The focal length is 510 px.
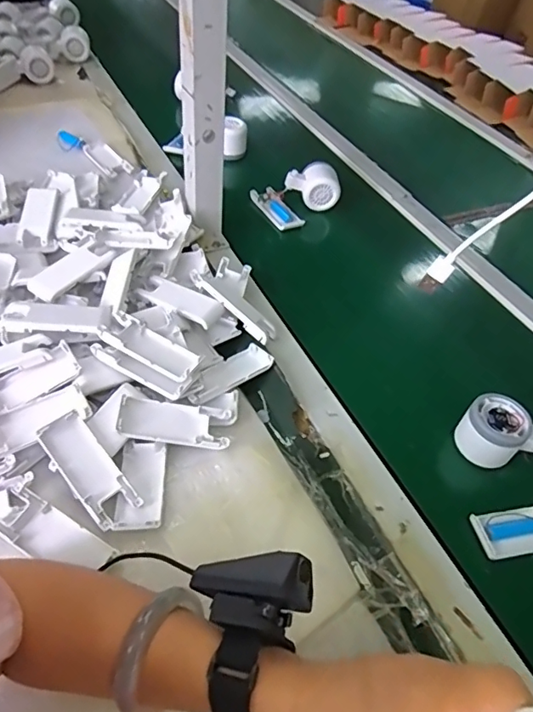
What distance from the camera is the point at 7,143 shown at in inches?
33.13

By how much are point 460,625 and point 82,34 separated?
127.2cm

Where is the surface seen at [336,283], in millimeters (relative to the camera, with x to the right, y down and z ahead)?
(119, -123, 865)

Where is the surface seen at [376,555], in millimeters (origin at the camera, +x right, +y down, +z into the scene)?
(94, 171, 434)

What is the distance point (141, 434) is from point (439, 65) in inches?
48.34

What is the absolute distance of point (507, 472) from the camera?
0.518 meters

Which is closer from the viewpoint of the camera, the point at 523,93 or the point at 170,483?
the point at 170,483

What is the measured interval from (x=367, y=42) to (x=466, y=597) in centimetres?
139.1

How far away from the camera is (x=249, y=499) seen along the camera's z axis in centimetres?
44.6

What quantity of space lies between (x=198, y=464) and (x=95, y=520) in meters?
0.099

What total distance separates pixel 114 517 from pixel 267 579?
18.4 centimetres

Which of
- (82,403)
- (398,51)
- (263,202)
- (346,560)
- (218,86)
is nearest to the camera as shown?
(346,560)

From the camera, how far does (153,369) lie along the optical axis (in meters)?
0.489

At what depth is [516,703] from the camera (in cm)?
23.9

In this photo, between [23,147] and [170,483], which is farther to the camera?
[23,147]

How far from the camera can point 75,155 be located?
82.8 centimetres

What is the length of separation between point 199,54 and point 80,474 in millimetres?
443

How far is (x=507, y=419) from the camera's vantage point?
492mm

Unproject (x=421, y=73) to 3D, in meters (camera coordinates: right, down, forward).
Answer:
(0.384, -0.700, 1.256)

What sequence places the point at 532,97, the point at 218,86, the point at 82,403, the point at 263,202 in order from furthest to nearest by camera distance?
the point at 532,97 > the point at 263,202 > the point at 218,86 > the point at 82,403

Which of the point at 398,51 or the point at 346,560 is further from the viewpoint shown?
the point at 398,51

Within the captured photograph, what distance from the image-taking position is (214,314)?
56.2 centimetres

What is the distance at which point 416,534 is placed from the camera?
1.478 feet
